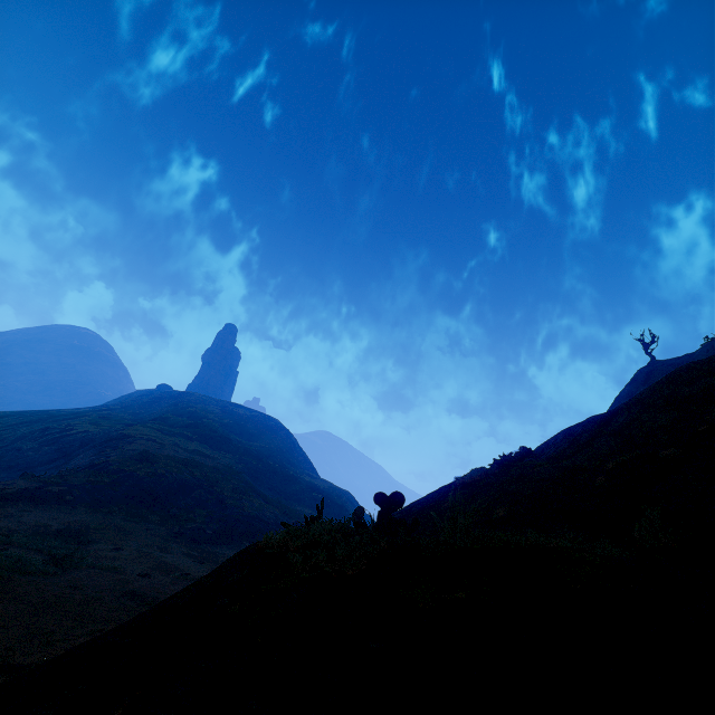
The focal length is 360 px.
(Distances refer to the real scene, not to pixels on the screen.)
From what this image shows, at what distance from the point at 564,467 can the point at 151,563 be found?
58.0 feet

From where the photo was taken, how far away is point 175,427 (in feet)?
190

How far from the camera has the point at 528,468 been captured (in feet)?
26.3

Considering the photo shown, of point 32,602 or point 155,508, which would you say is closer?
point 32,602

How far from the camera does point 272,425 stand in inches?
3100

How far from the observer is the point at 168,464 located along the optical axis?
3378 cm

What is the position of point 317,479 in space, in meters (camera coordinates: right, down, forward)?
(-7.54, 23.25, 67.94)

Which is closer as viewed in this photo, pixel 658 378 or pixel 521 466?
pixel 521 466

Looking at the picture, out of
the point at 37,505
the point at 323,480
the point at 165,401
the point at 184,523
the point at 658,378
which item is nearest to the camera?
the point at 37,505

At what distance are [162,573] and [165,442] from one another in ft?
114

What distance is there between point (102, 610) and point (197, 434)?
172 feet

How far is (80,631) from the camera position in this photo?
7.03 metres

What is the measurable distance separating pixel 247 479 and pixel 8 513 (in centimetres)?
2805

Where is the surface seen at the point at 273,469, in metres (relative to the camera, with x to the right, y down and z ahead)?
(-13.95, 18.57, 59.12)

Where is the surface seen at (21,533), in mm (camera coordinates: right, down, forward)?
(-15172, 7952, 16156)

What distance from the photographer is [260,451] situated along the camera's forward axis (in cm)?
6281

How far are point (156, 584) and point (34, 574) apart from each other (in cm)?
351

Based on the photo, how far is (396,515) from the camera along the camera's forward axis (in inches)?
380

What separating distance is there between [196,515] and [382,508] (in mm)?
30354

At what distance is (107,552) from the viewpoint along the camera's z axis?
54.4 ft

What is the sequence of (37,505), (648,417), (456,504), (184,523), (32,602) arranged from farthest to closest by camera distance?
(184,523) → (37,505) → (32,602) → (648,417) → (456,504)

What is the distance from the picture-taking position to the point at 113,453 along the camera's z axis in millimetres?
35312

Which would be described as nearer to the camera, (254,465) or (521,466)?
(521,466)
